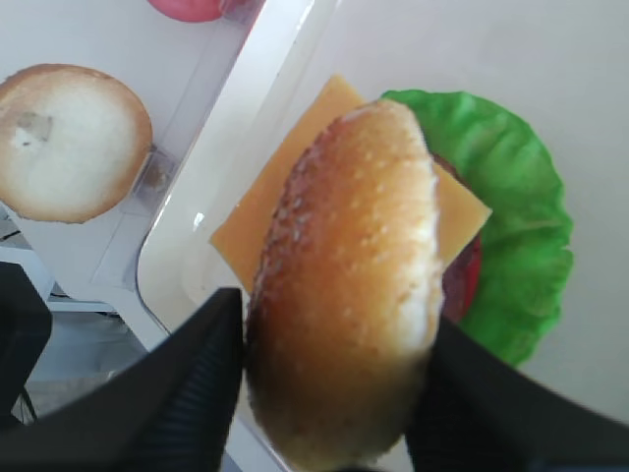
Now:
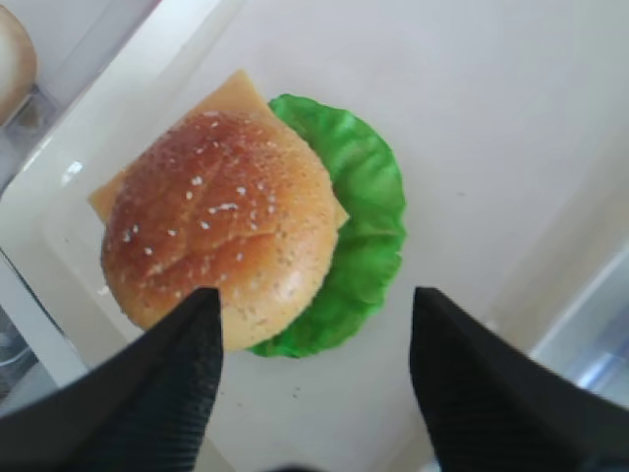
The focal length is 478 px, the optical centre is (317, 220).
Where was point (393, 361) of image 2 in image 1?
[585, 383]
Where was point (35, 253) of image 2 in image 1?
[176, 304]
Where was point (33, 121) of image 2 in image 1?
[158, 179]
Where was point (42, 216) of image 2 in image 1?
[178, 268]
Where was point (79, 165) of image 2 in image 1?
[201, 216]
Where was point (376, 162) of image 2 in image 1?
[512, 142]
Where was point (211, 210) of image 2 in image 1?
moved
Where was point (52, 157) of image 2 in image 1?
[177, 210]
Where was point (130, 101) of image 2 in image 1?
[236, 140]
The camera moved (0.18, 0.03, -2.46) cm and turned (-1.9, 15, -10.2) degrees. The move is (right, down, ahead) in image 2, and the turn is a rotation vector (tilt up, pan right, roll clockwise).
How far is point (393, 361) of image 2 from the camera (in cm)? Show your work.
Match in image 1: (585, 383)
Lens distortion: small
With the camera's turn undone = (585, 383) rotated by (1.9, -15, 10.2) degrees = (410, 381)
Disparity in y = 381 - 361 = 20 px
Pixels from centre = 381 - 220 = 161 px
Depth = (focal length * move down - pixels from centre * move ahead) / disparity = (478 * 0.03 - 161 * (-2.46)) / 20 = (14.34 - (-396.06)) / 20 = 410.4 / 20 = 20.5 cm
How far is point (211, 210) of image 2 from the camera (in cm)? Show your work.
Match in image 1: it moved, so can't triangulate
Depth ≈ 15.5 cm
